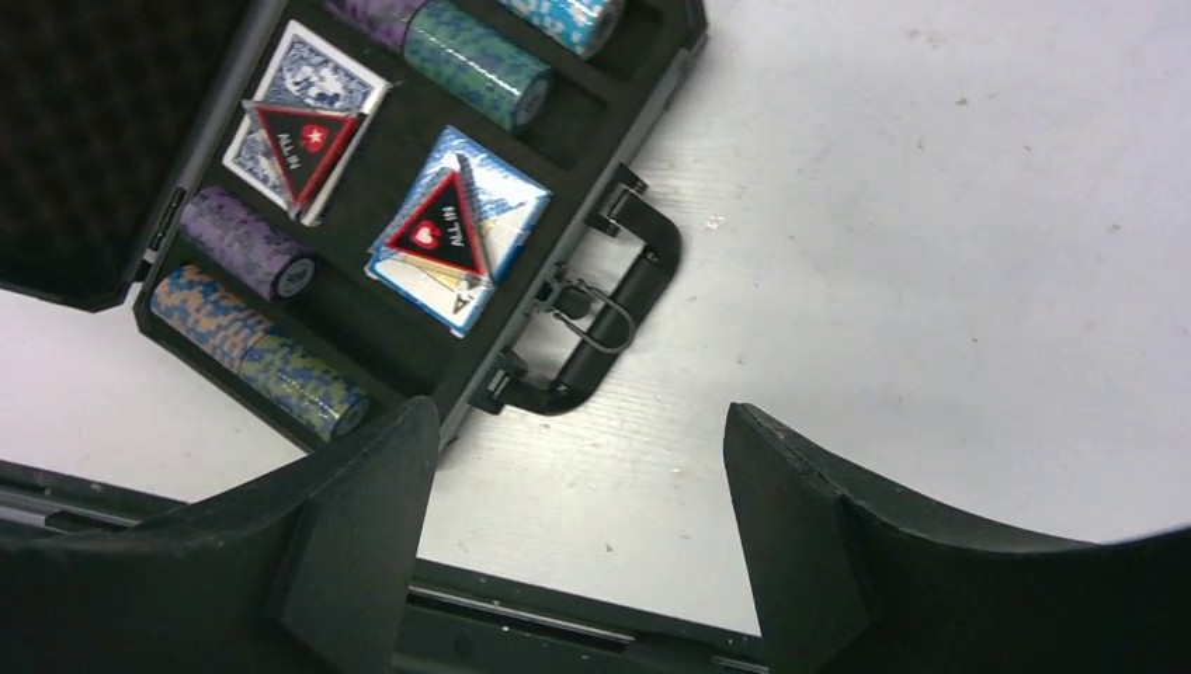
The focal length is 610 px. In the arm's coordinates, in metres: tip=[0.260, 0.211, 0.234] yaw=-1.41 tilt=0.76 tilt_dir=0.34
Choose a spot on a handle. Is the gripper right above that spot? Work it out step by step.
Handle: at (552, 399)
Going straight down, the gripper lands at: (647, 319)
Offset right in the picture ≈ -0.055 m
Offset up in the picture ≈ -0.048 m
Picture right, in the arm's axes = (cos(yaw), sin(yaw)) = (cos(-1.41), sin(-1.41)) = (0.160, -0.987)
Picture up, in the arm's axes = (-sin(yaw), cos(yaw)) = (0.987, 0.160)
Move = offset right × picture right + offset up × picture up = -0.055 × (0.160, -0.987) + (-0.048) × (0.987, 0.160) = (-0.056, 0.047) m
Goal = tip + move = (0.260, 0.211) + (-0.056, 0.047) = (0.204, 0.258) m
Length of the move = √((-0.056)² + 0.047²) = 0.073 m
Lined up (within 0.02 m)? 0.073 ≥ 0.02, so no
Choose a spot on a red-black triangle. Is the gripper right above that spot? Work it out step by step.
Red-black triangle: at (436, 238)
Going straight down, the gripper lands at: (647, 319)
Offset right in the picture ≈ -0.106 m
Offset up in the picture ≈ 0.048 m
Picture right, in the arm's axes = (cos(yaw), sin(yaw)) = (cos(-1.41), sin(-1.41)) = (0.160, -0.987)
Picture up, in the arm's axes = (-sin(yaw), cos(yaw)) = (0.987, 0.160)
Move = offset right × picture right + offset up × picture up = -0.106 × (0.160, -0.987) + 0.048 × (0.987, 0.160) = (0.030, 0.112) m
Goal = tip + move = (0.260, 0.211) + (0.030, 0.112) = (0.290, 0.323) m
Length of the move = √(0.030² + 0.112²) = 0.116 m
Lined up (within 0.02 m)? 0.116 ≥ 0.02, so no
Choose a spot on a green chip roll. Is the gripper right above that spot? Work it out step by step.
Green chip roll: at (457, 49)
Going straight down, the gripper lands at: (647, 319)
Offset right in the picture ≈ -0.092 m
Offset up in the picture ≈ 0.140 m
Picture right, in the arm's axes = (cos(yaw), sin(yaw)) = (cos(-1.41), sin(-1.41)) = (0.160, -0.987)
Picture up, in the arm's axes = (-sin(yaw), cos(yaw)) = (0.987, 0.160)
Move = offset right × picture right + offset up × picture up = -0.092 × (0.160, -0.987) + 0.140 × (0.987, 0.160) = (0.123, 0.113) m
Goal = tip + move = (0.260, 0.211) + (0.123, 0.113) = (0.383, 0.324) m
Length of the move = √(0.123² + 0.113²) = 0.167 m
Lined up (within 0.02 m)? 0.167 ≥ 0.02, so no
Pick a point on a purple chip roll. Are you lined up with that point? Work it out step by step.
Purple chip roll: at (233, 235)
Going straight down, the gripper lands at: (647, 319)
Offset right in the picture ≈ -0.227 m
Offset up in the picture ≈ 0.050 m
Picture right, in the arm's axes = (cos(yaw), sin(yaw)) = (cos(-1.41), sin(-1.41)) = (0.160, -0.987)
Picture up, in the arm's axes = (-sin(yaw), cos(yaw)) = (0.987, 0.160)
Move = offset right × picture right + offset up × picture up = -0.227 × (0.160, -0.987) + 0.050 × (0.987, 0.160) = (0.013, 0.232) m
Goal = tip + move = (0.260, 0.211) + (0.013, 0.232) = (0.273, 0.443) m
Length of the move = √(0.013² + 0.232²) = 0.232 m
Lined up (within 0.02 m)? 0.232 ≥ 0.02, so no
